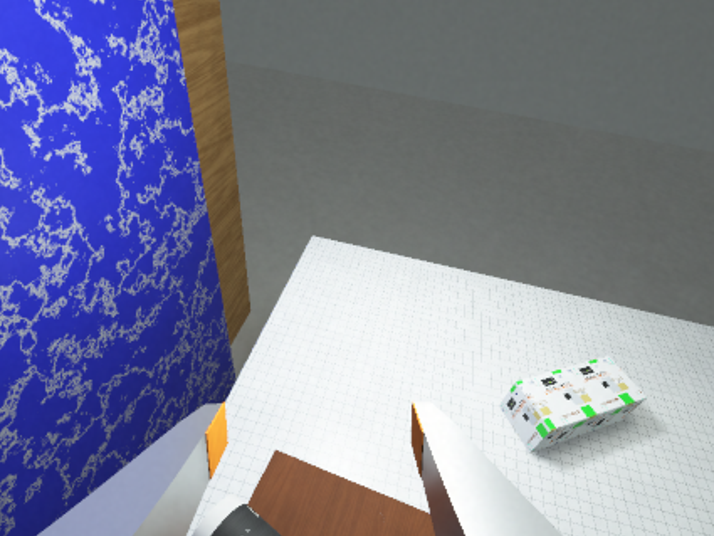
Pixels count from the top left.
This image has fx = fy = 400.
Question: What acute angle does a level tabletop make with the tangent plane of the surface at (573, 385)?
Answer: 0°

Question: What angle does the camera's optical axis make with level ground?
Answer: 41°

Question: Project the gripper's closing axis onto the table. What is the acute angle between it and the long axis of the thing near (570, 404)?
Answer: 19°

